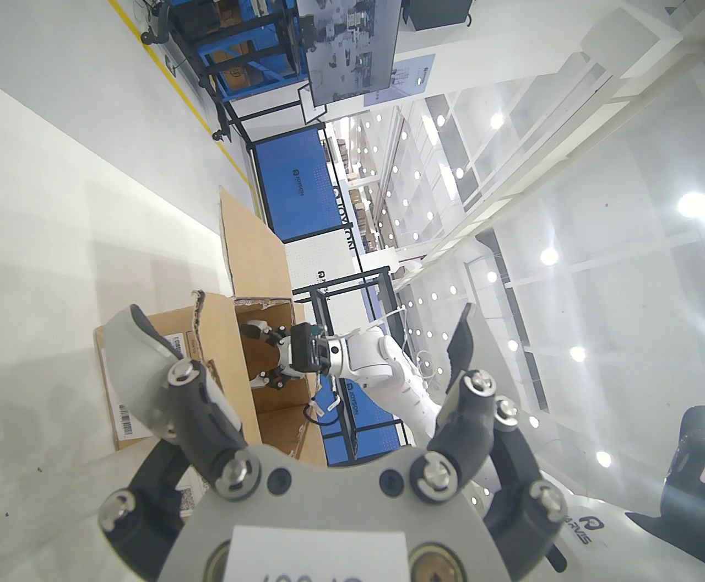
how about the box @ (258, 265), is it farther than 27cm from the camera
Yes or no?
Yes
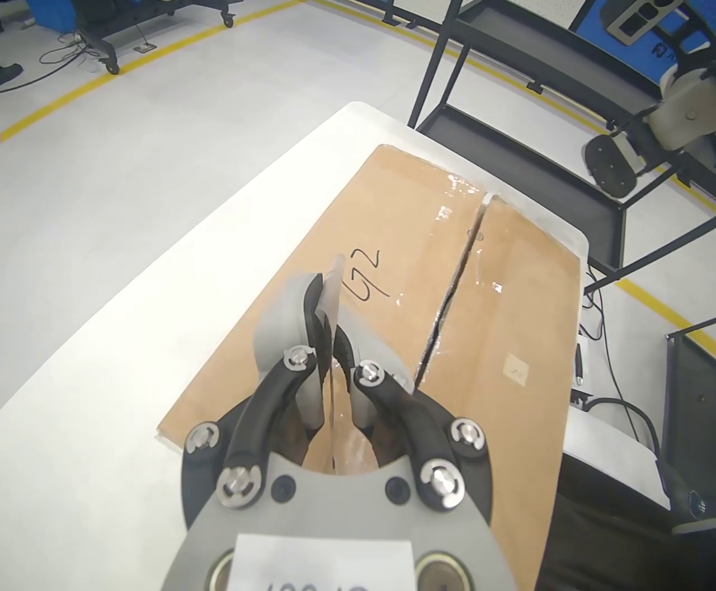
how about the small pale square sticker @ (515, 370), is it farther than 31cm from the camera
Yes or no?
No
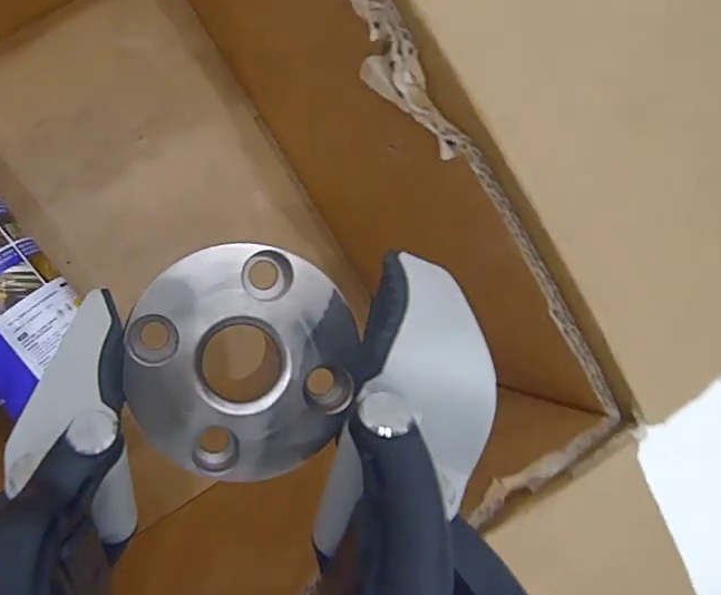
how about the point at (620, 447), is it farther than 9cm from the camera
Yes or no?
Yes
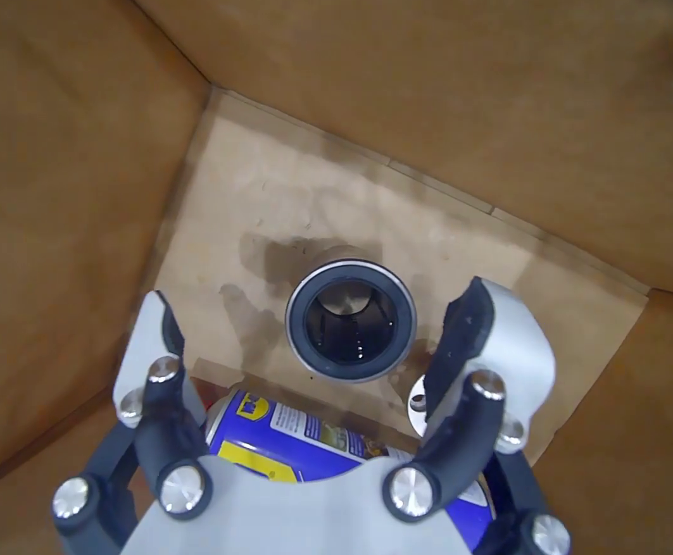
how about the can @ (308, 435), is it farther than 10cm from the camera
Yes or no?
Yes
